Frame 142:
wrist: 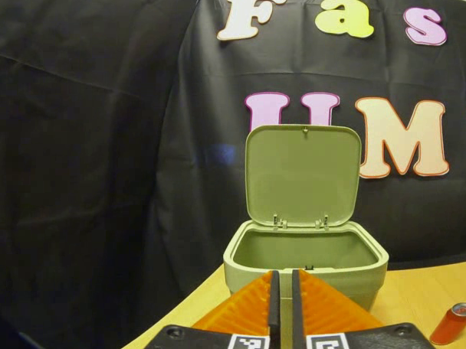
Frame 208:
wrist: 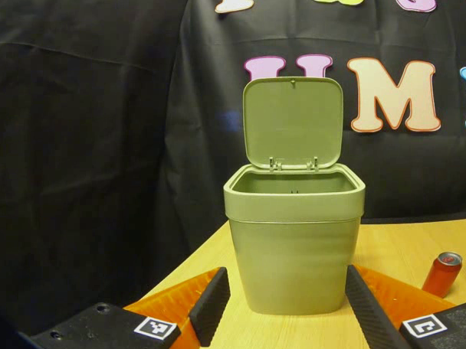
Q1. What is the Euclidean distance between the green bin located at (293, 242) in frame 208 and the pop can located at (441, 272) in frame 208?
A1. roughly 29.5 centimeters

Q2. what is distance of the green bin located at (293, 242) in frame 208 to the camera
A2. roughly 30.8 centimeters

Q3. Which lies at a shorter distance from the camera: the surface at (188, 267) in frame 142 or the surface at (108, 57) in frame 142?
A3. the surface at (108, 57) in frame 142

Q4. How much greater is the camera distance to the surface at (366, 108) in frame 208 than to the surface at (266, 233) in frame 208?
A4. roughly 37.5 centimeters

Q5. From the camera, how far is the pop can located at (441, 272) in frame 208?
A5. roughly 27.8 centimeters

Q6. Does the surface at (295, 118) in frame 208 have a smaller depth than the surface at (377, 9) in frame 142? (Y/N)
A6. Y

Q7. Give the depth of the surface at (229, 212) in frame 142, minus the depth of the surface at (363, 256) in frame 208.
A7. 31.4 centimeters

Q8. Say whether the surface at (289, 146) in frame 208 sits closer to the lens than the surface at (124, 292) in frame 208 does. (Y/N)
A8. Y

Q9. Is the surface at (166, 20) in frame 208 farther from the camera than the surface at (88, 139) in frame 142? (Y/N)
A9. Y

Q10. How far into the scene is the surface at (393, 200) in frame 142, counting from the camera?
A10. roughly 65.3 centimeters

